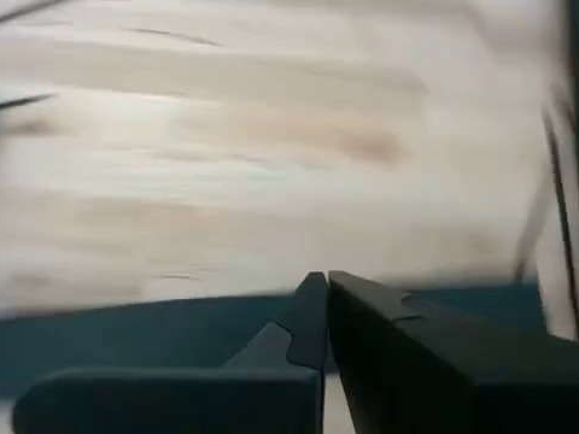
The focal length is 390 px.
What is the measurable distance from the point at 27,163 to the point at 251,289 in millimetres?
195

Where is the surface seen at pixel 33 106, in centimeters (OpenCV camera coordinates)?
(-20.1, -8.6, 30.3)

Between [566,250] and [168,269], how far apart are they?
0.962 ft

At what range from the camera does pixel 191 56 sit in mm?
319

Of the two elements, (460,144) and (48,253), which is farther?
(460,144)

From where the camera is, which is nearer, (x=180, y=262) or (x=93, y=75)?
(x=180, y=262)

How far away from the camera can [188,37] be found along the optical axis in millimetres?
323

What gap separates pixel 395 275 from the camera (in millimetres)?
282

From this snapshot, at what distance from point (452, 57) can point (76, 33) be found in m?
0.313

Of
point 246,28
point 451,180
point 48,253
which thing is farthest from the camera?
point 246,28

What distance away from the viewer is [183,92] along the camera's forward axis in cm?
31.1

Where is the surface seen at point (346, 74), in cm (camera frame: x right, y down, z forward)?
(4.7, -11.7, 32.0)

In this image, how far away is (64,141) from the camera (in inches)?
11.70

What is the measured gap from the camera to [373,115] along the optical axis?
31.2 centimetres

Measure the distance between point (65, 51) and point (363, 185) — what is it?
0.264m

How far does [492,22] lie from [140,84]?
303mm

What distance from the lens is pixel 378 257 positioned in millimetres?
285

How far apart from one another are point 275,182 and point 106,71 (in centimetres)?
16.5

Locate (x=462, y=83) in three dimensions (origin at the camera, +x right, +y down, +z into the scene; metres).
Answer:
(0.143, -0.110, 0.322)

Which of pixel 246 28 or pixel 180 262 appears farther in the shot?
pixel 246 28

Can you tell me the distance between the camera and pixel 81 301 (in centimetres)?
27.0

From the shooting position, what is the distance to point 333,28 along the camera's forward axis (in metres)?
0.330

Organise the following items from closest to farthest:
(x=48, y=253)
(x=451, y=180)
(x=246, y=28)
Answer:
(x=48, y=253)
(x=451, y=180)
(x=246, y=28)
